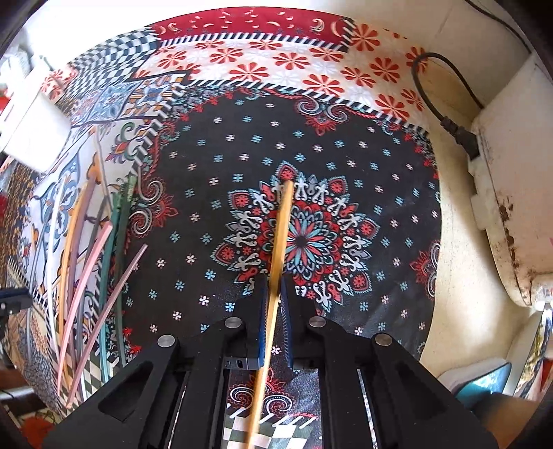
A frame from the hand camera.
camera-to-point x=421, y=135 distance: 15 cm
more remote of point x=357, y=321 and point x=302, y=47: point x=302, y=47
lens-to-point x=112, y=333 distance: 12 cm
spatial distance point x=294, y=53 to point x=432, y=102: 17 cm
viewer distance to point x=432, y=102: 17 cm
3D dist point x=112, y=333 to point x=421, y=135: 32 cm
